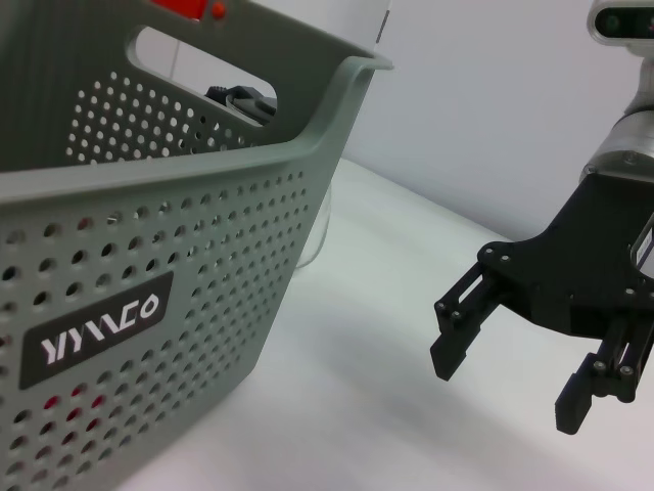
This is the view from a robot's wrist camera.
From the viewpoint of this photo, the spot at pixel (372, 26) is 80.9 centimetres away.
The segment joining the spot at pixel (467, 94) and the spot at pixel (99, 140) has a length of 54.4 centimetres.
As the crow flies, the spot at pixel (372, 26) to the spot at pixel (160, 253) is 68.2 centimetres.
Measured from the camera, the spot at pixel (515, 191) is 82.4 centimetres away.
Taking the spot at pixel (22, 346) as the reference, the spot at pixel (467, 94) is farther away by 64.9 centimetres.
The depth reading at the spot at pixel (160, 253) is 20.2 centimetres.
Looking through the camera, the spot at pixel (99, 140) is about 41.0 centimetres away.
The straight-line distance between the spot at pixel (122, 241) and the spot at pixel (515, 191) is 71.9 centimetres.
